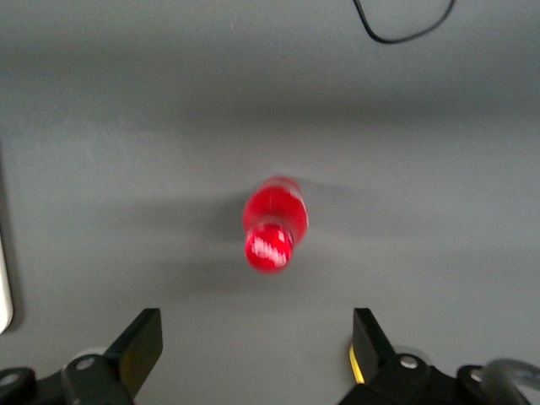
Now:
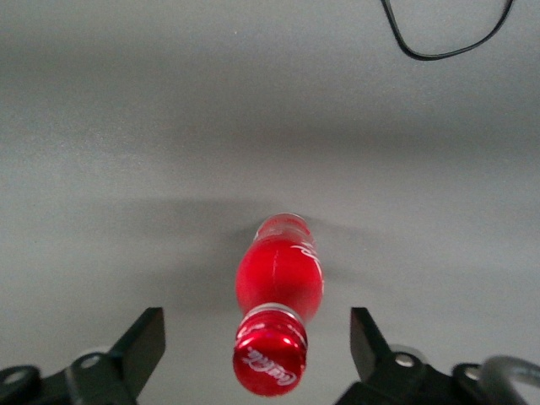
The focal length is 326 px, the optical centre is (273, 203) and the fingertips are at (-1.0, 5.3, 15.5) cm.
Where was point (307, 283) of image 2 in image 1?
[295, 213]
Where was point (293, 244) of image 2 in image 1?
[284, 190]
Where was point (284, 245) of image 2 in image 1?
[277, 191]
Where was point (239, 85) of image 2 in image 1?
[236, 71]
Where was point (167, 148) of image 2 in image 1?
[180, 126]
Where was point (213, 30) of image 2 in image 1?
[212, 25]
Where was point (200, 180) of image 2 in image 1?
[207, 151]
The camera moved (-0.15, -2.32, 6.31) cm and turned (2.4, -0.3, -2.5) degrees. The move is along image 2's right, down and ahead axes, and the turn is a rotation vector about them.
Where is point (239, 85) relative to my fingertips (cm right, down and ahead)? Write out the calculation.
Same point in image 1: (236, 71)
Lens distortion: small
Without the rotation = (236, 71) rotated by (-2.4, 0.3, 2.5) degrees = (244, 85)
Shift in x = 244 - 239 = 5 px, too small to triangulate
Depth by eye ≈ 27.8 cm
Right of the camera = (x - centre x) * depth / focal length = (239 - 273) * 27.8 / 326 = -2.9 cm
Down from the camera = (y - centre y) * depth / focal length = (85 - 203) * 27.8 / 326 = -10.1 cm
From the fingertips = (right, down, depth) - fingertips = (-2.9, -10.1, 27.8) - (-1.0, 5.3, 15.5) = (-1.9, -15.4, 12.3) cm
Is that point where the fingertips would close? no
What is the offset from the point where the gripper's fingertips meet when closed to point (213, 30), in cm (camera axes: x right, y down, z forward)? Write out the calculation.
Same point in image 1: (212, 25)
Lens distortion: small, but there's too little parallax to triangulate reliably
Depth by eye ≈ 27.3 cm
Right of the camera = (x - centre x) * depth / focal length = (213 - 273) * 27.3 / 326 = -5.0 cm
Down from the camera = (y - centre y) * depth / focal length = (30 - 203) * 27.3 / 326 = -14.5 cm
From the fingertips = (right, down, depth) - fingertips = (-5.0, -14.5, 27.3) - (-1.0, 5.3, 15.5) = (-4.0, -19.8, 11.8) cm
Is that point where the fingertips would close? no
